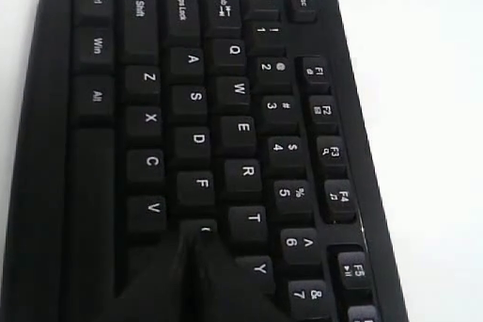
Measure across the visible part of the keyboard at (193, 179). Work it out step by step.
True size ≈ 14.6 cm
Opposite edges: (14, 166), (379, 194)
Apparent size = √((379 − 14)² + (194 − 166)²) = 366 px
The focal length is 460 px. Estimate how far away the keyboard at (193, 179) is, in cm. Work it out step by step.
Depth = focal length × true size ÷ apparent size = 460 × 14.6 ÷ 366 = 18.3 cm
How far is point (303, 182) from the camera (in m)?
0.183
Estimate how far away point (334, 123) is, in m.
0.195
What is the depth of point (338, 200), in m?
0.182
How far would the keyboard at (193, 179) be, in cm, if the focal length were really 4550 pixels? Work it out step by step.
Depth = focal length × true size ÷ apparent size = 4550 × 14.6 ÷ 366 = 181.5 cm
